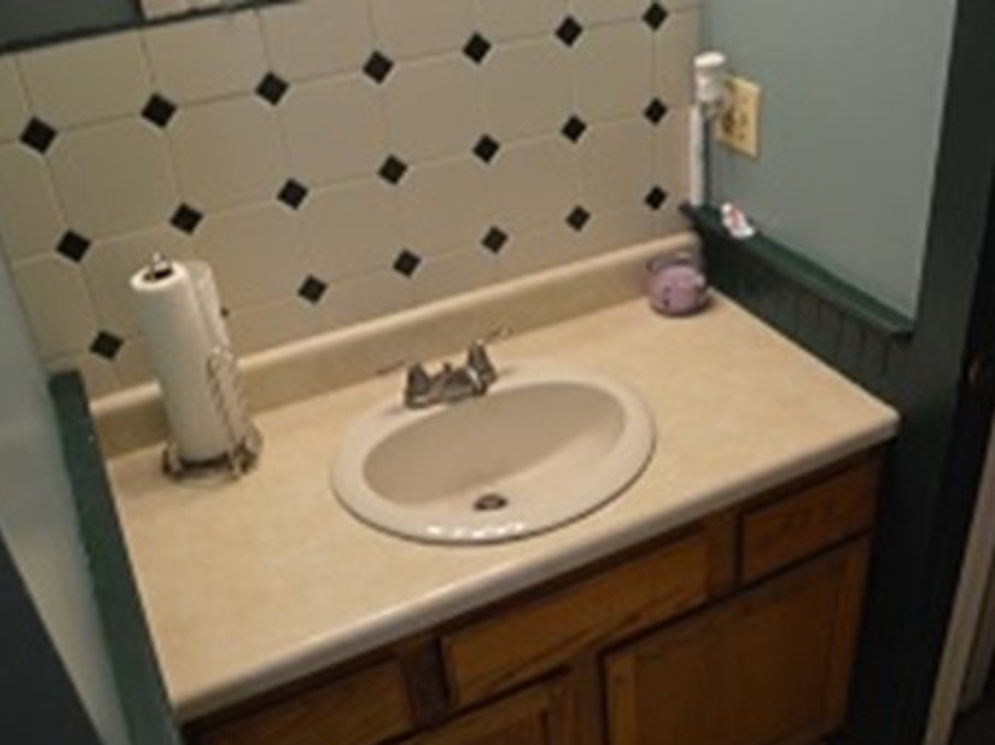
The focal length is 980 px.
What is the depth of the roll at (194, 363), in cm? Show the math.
Edge pixels: (173, 260), (213, 465)
Real size: about 30.0 cm
Apparent size = sqrt((213 - 173)^2 + (465 - 260)^2) = 209 px
Distance = focal length * real size / apparent size = 980 * 30.0 / 209 = 140.7 cm
